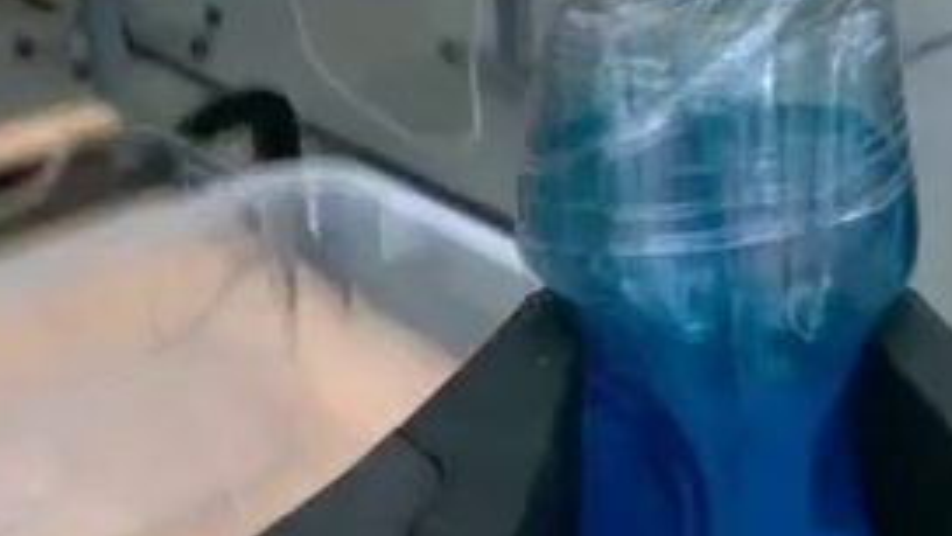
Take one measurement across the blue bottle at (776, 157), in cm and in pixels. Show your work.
Physical size: about 3.2 cm
Endpoints: (530, 157), (911, 157)
Size in pixels = 911 - 530 = 381 px
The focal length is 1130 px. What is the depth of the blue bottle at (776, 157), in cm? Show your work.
Depth = focal length * physical size / size in pixels = 1130 * 3.2 / 381 = 9.5 cm
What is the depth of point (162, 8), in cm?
389.7
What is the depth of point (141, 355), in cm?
38.4
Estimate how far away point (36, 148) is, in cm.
73.2
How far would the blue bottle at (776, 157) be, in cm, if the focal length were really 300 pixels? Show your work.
Depth = focal length * physical size / size in pixels = 300 * 3.2 / 381 = 2.5 cm
